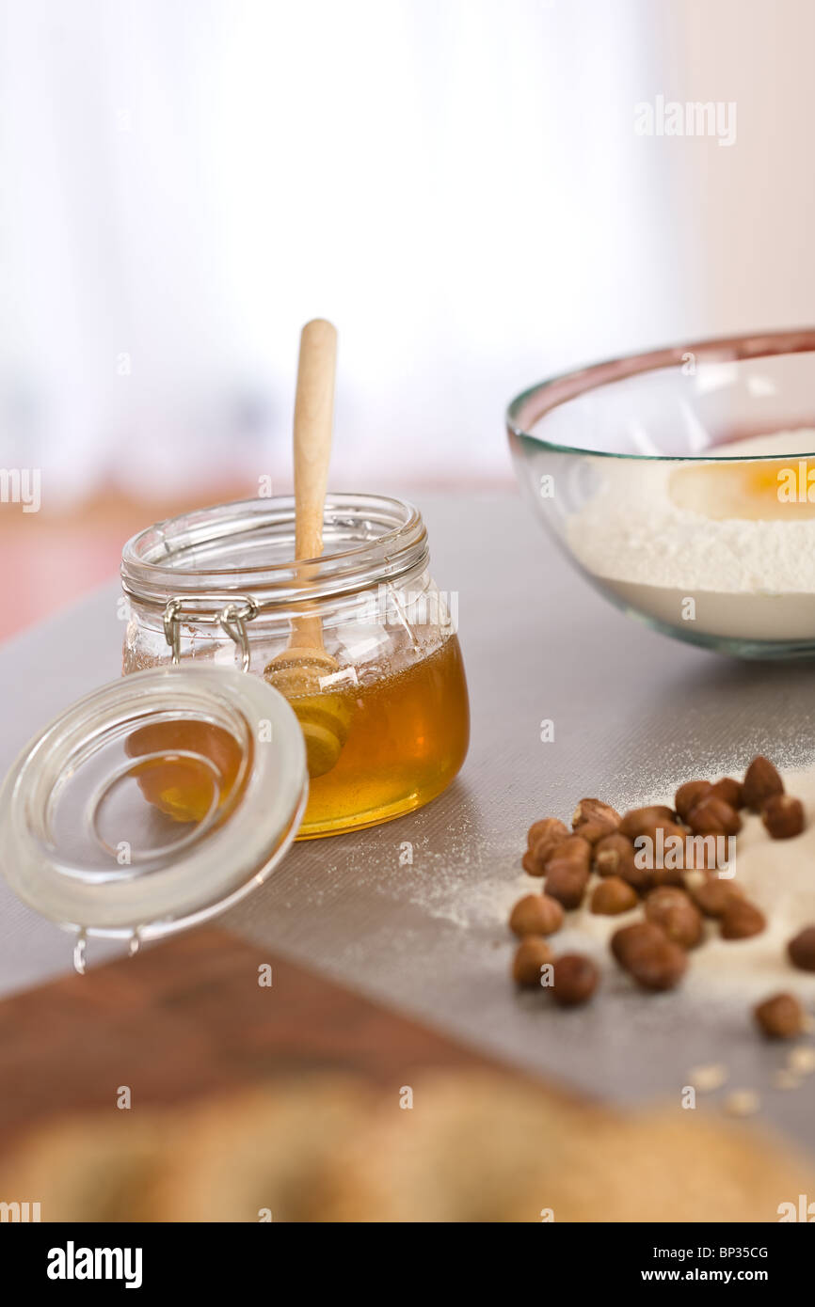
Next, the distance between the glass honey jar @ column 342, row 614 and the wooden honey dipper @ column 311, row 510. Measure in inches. 1.6
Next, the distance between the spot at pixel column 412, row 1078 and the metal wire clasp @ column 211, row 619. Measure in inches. 6.5
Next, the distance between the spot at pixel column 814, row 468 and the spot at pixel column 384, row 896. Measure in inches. 7.8
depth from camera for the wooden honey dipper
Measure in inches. 25.9
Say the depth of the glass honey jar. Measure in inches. 25.0
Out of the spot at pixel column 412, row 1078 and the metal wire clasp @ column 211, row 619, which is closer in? spot at pixel column 412, row 1078
